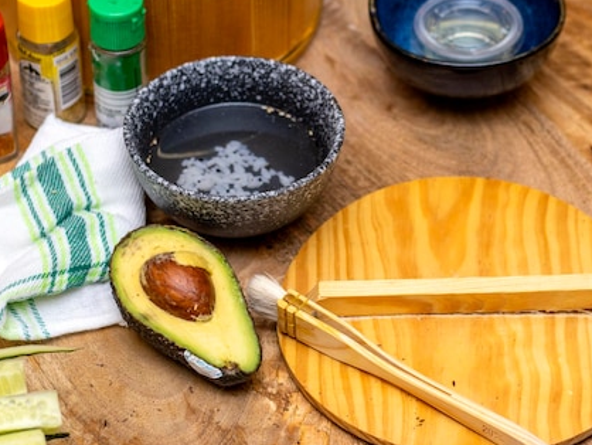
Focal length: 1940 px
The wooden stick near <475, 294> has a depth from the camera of 108.8 cm.
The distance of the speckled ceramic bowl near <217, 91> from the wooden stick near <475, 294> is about 20.9 cm.
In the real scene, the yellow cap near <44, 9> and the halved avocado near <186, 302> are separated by 20.6 cm, point to point.
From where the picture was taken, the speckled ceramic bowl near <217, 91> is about 117.0 cm away.
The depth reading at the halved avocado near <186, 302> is 105.0 cm.
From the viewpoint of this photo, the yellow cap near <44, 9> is 113.0 cm away.
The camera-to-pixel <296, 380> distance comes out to 106.8 cm.
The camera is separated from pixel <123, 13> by 112.5 cm.
